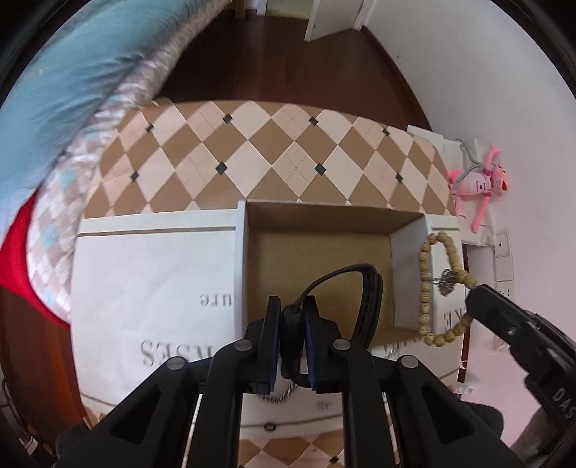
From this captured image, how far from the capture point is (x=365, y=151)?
0.921ft

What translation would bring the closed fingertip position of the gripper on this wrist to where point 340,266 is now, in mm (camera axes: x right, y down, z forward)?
(57, -11, 107)

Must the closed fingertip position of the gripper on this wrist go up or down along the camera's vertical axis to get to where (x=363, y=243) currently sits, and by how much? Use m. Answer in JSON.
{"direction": "up", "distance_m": 0.036}

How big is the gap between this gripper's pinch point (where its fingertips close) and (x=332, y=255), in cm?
12.1

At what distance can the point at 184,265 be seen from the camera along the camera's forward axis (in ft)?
0.70

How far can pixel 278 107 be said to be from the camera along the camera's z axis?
275 mm

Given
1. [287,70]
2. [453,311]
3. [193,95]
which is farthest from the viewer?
[287,70]

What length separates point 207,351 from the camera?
0.20 m

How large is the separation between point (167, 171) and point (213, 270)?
13.9 cm

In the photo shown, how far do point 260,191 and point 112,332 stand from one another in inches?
9.74

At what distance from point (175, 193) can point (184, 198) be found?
0.58 inches

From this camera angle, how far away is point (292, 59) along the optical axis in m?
0.93

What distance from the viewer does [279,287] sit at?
224mm

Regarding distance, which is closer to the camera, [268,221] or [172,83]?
[268,221]

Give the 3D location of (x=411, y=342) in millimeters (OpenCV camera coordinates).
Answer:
(157, 126, 231)

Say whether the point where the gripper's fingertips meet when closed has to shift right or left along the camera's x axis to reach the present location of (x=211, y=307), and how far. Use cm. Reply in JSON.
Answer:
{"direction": "left", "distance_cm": 7.9}

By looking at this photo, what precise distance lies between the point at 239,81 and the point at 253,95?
14.1 centimetres

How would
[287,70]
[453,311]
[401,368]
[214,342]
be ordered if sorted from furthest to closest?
[287,70], [453,311], [214,342], [401,368]

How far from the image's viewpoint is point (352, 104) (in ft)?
2.95

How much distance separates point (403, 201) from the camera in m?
0.27

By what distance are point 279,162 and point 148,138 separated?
0.19 meters

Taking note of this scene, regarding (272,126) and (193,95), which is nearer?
(272,126)

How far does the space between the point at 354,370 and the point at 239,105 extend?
1.085 feet

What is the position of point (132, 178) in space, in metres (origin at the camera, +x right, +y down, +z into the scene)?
(-0.204, -0.086, 0.225)

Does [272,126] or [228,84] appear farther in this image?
[228,84]

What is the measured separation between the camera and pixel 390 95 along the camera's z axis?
38.55 inches

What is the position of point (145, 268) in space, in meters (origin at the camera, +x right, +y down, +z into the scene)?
(-0.159, 0.027, 0.206)
